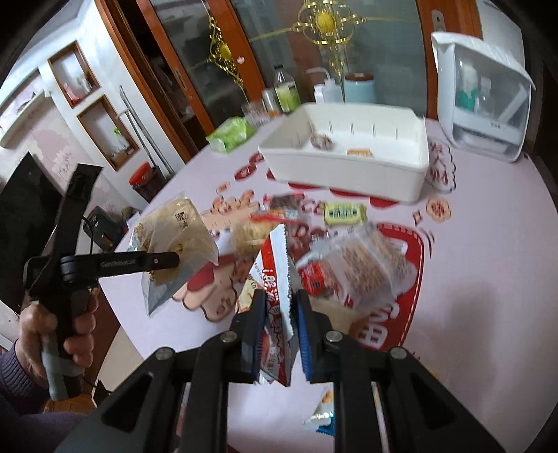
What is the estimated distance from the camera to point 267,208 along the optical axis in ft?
1.210

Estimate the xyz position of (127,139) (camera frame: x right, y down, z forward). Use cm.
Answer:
(-124.6, -82.1, 127.6)

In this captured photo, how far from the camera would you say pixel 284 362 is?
0.111m

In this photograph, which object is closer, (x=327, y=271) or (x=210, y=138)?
(x=327, y=271)

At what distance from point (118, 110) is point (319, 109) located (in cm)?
151.6

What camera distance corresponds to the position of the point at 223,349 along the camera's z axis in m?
0.066

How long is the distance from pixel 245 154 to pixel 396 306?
0.539 m

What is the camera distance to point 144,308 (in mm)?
353

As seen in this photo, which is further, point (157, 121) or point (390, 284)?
point (157, 121)

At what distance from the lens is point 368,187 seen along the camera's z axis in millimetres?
336

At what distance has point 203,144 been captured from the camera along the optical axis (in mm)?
1371

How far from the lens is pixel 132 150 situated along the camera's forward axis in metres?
1.349

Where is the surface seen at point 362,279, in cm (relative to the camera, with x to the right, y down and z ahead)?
(9.6, 4.5, 23.0)

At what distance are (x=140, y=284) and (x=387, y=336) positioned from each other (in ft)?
1.577

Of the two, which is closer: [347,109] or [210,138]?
[347,109]

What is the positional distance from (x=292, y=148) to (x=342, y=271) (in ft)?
1.156

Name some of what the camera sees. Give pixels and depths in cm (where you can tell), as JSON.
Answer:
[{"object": "small green snack", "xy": [345, 212], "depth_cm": 32.7}, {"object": "white lidded appliance", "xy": [485, 97]}, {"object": "red-and-white snack packet", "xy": [276, 279], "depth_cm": 12.0}, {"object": "white bin", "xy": [349, 163], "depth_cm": 31.2}, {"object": "green packet", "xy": [232, 134], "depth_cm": 61.8}, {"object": "pink tablecloth", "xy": [488, 279]}]

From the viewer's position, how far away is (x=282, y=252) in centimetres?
12.1
